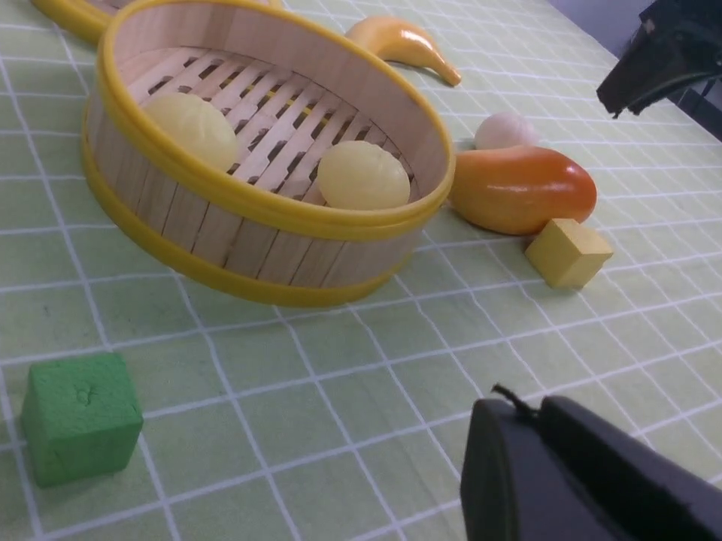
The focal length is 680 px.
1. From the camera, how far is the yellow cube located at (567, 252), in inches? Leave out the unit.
17.7
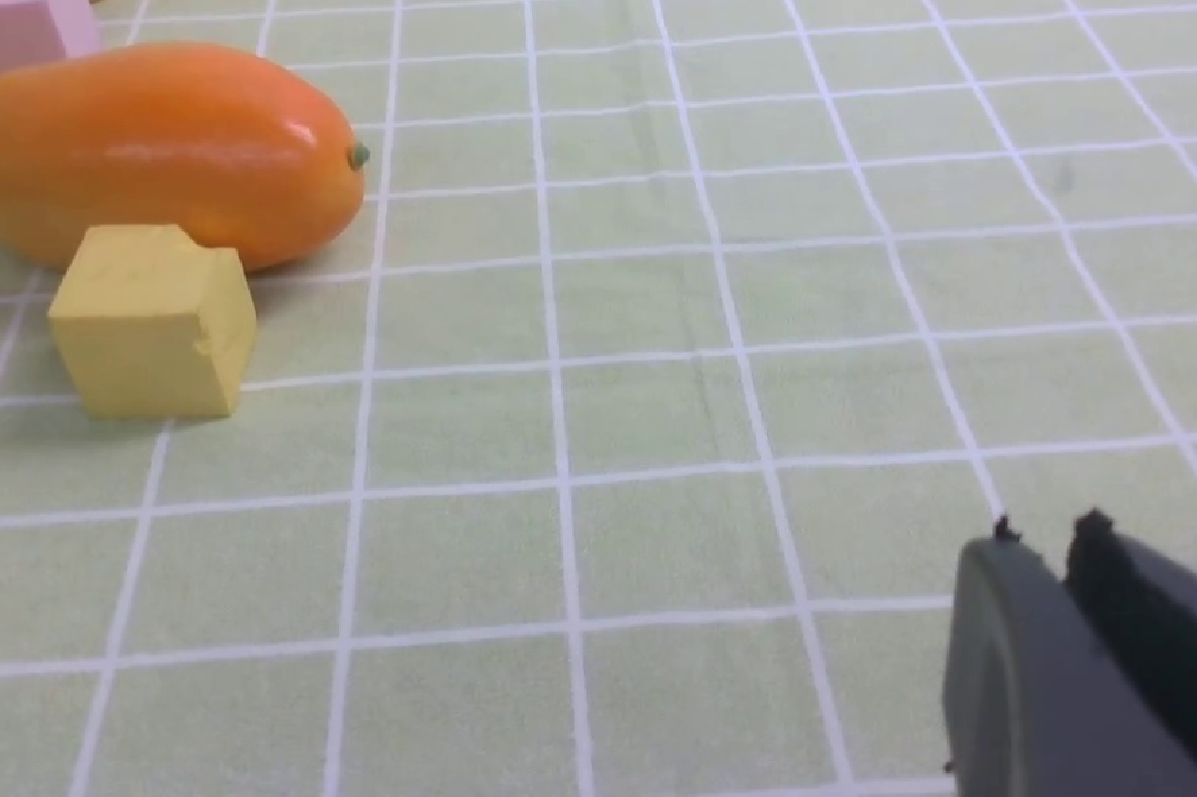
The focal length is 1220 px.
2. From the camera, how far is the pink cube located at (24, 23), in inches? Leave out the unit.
16.2
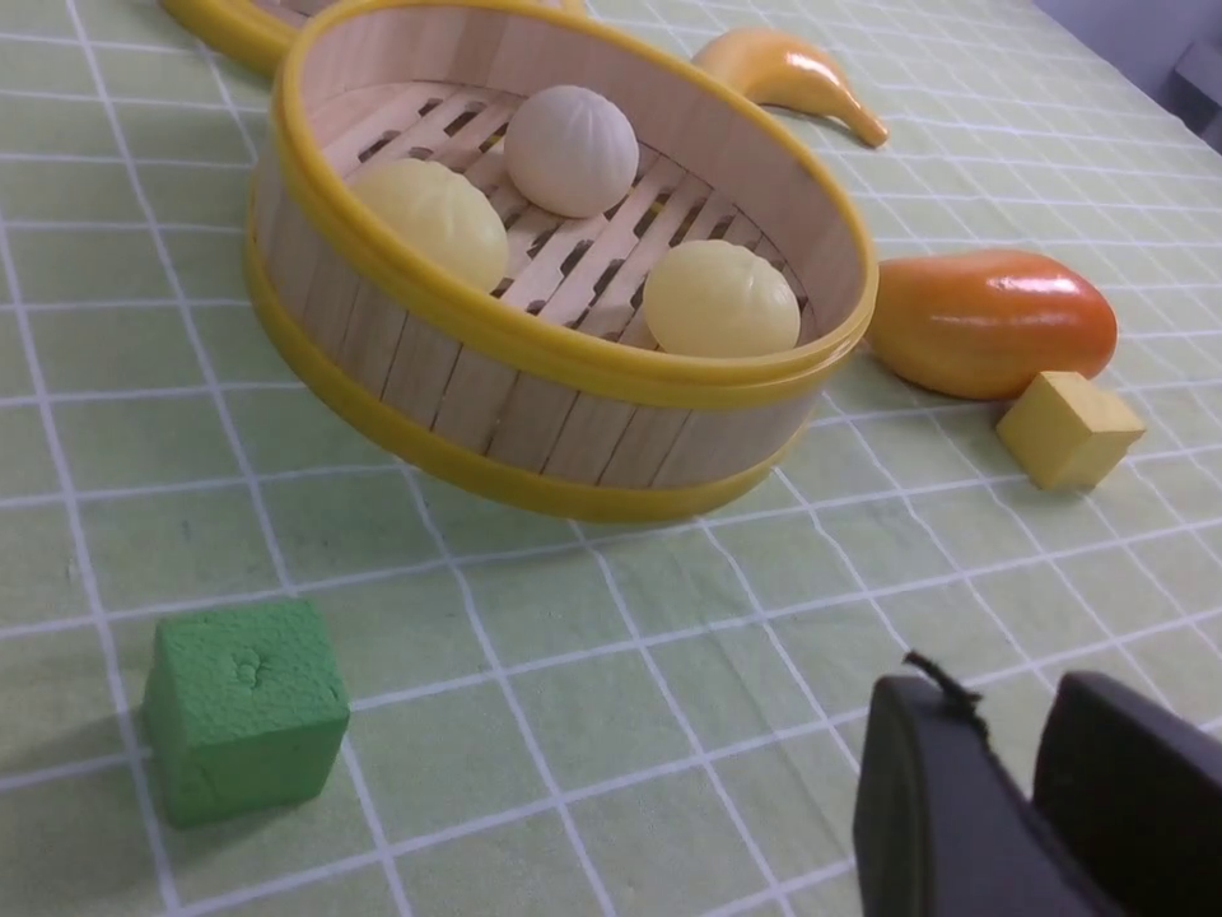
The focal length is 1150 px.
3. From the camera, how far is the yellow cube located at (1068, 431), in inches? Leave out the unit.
17.7
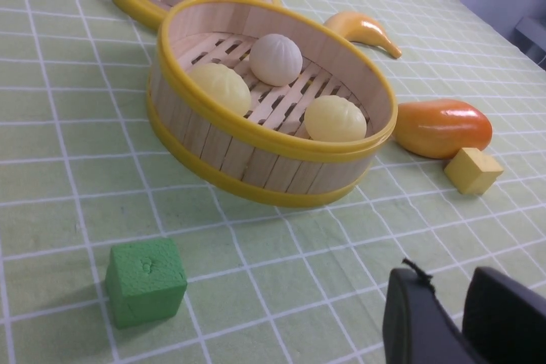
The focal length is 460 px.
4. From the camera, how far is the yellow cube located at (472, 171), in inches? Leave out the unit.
17.7
